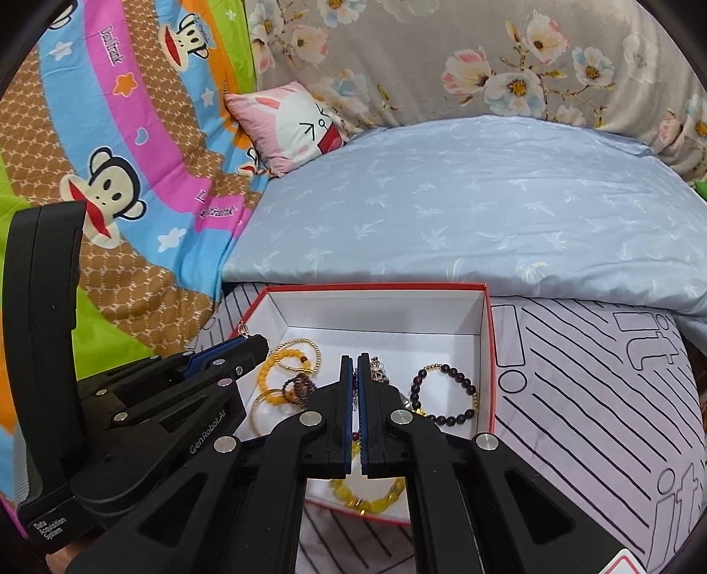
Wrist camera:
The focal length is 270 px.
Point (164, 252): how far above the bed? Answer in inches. Its height is 4 in.
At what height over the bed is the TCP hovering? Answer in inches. I'd estimate 4 in.
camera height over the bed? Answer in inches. The camera is at 9 in.
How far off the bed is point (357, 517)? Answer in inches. It's 0 in up.
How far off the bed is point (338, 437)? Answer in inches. It's 6 in up.
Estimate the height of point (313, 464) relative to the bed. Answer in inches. It's 6 in up.
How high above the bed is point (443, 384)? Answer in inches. Its height is 0 in.
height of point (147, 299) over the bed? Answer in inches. Its height is 3 in.
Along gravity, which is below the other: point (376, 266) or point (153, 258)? Point (376, 266) is lower.
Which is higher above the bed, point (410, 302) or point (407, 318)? It's point (410, 302).
